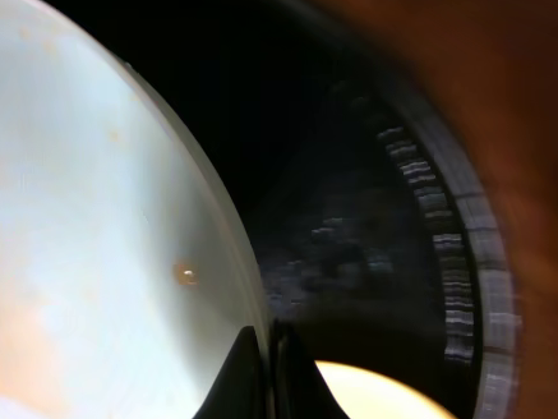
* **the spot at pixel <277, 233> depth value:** 20 cm.
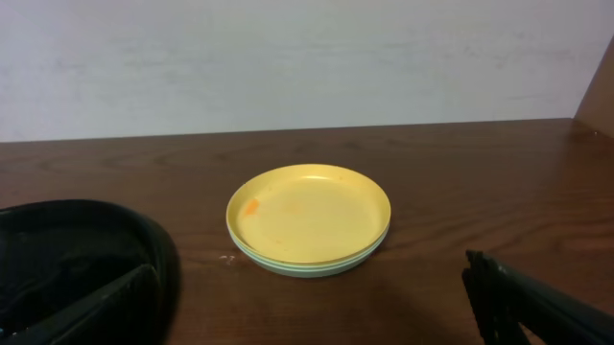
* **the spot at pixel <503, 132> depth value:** 56 cm.
